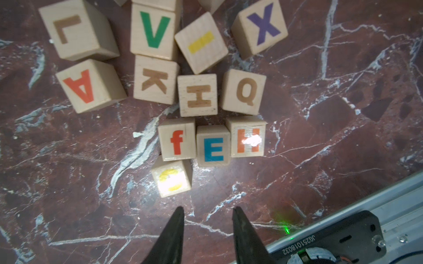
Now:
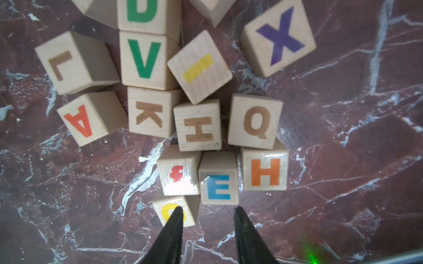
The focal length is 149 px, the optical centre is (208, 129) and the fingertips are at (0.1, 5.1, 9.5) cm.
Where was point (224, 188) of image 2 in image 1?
[219, 150]
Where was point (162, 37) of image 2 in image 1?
[172, 14]
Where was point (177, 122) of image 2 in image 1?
[180, 89]
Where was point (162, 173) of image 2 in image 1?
[163, 139]
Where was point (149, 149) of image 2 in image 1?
[144, 125]
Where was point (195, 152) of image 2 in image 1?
[194, 118]
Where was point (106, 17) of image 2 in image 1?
out of view
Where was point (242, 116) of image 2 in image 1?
[235, 86]
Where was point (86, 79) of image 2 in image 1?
[93, 44]
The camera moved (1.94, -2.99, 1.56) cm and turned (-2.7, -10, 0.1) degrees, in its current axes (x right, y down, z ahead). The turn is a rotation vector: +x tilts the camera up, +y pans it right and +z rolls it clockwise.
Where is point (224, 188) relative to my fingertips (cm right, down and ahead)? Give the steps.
In image 1: (219, 150)
Lens distortion: small
With the camera's turn undone = (219, 150) rotated by (2.7, 10, -0.1) degrees = (246, 143)
Parallax in y = 143 - 188 = -45 px
Pixels from centre = 143 - 129 = 14 px
Depth = (focal length * move down - pixels from centre * move ahead) / parallax = (149 * (-2.99) - 14 * 1.56) / (-45) = (-445.51 - 21.84) / (-45) = -467.35 / (-45) = 10.4 cm
Right of the camera ≈ 1.2 cm
Down from the camera ≈ 3.9 cm
From the fingertips = (right, down, depth) - fingertips = (1.2, 3.9, 10.4) - (0.1, 5.1, 9.5) = (1.1, -1.2, 0.9) cm
Is that point where the fingertips would close? maybe
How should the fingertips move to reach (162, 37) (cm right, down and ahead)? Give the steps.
In image 1: (172, 14)
Lens distortion: small
With the camera's turn undone = (172, 14) rotated by (2.7, 10, -0.1) degrees = (198, 6)
Parallax in x = 198 - 162 = 36 px
Pixels from centre = 198 - 208 = -10 px
Depth = (focal length * move right - pixels from centre * move ahead) / parallax = (149 * 1.94 - (-10) * 1.56) / 36 = (289.06 - (-15.6)) / 36 = 304.66 / 36 = 8.5 cm
Right of the camera ≈ -2.6 cm
Down from the camera ≈ -4.9 cm
From the fingertips = (right, down, depth) - fingertips = (-2.6, -4.9, 8.5) - (0.1, 5.1, 9.5) = (-2.7, -10.0, -1.0) cm
Is that point where the fingertips would close? no
